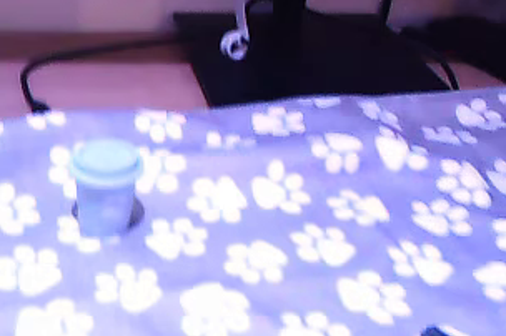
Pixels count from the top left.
The cup at pixel column 105, row 165 measures 2.6 cm across.
